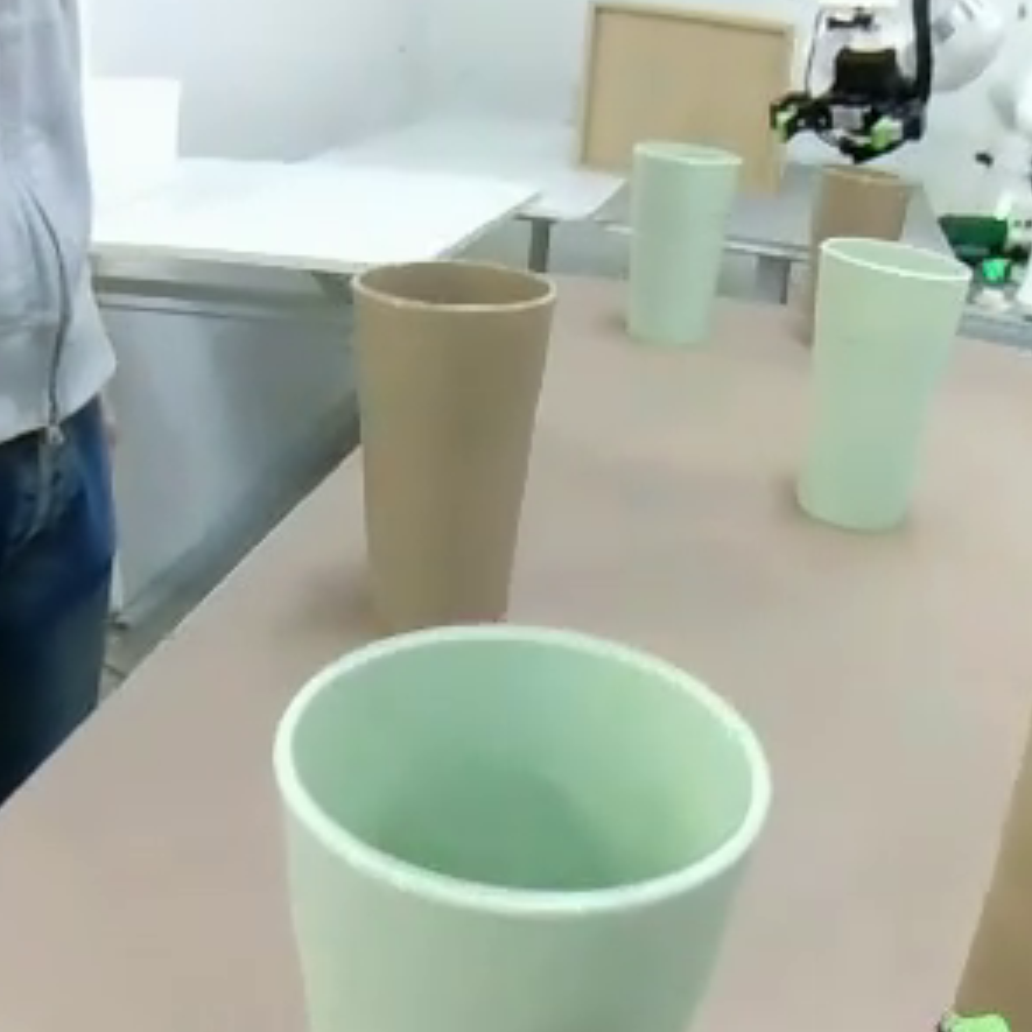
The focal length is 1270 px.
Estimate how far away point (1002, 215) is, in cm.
237.3
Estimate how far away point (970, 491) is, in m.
0.795
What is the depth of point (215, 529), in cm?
275.0
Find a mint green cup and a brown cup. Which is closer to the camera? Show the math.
Mint green cup: at (526, 809), depth ≈ 27.6 cm
Brown cup: at (858, 197), depth ≈ 97.6 cm
Comparison: 27.6 < 97.6
Closer: mint green cup
